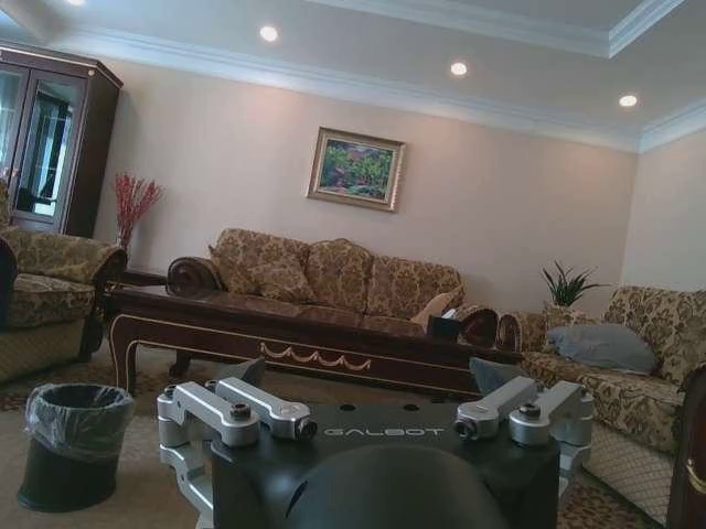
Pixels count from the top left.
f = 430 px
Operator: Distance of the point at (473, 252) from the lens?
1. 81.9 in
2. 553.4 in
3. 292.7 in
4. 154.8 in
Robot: 4.
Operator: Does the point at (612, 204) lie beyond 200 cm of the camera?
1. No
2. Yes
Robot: 2.
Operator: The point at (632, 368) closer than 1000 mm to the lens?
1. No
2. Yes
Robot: 1.
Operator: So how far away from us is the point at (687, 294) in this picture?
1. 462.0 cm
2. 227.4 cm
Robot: 2.
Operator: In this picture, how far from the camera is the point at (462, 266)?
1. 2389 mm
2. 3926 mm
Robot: 2.
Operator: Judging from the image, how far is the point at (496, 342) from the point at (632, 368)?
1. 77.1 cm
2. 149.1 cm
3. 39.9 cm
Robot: 1.
